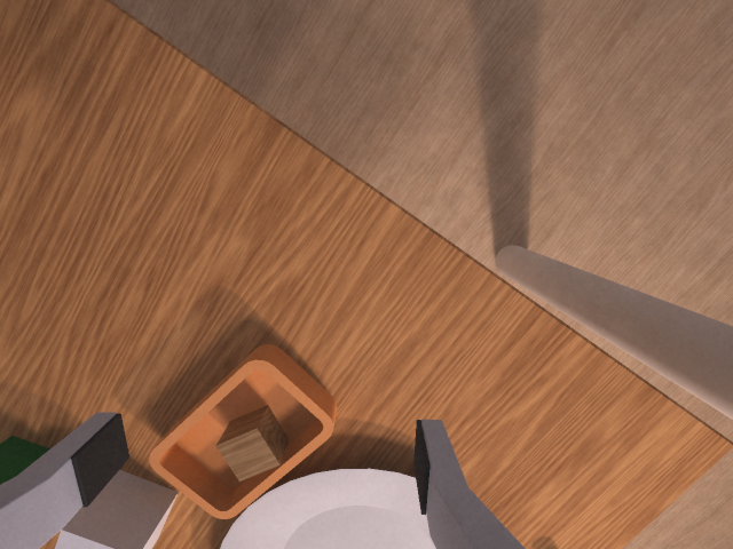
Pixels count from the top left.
Operator: For this image, is the tray located at <255, 392> less than 0.4 m away from the camera?
Robot: yes
Operator: Any idea how far the tray located at <255, 392> is from the block located at <253, 443>? Measure in m.
Robot: 0.038 m
Operator: Is pixel <488, 504> farther from the camera than the block located at <253, 443>, or is it the other way around?
Robot: pixel <488, 504>
Operator: which one closer to camera, pixel <54, 209> or pixel <419, 170>?
Robot: pixel <54, 209>
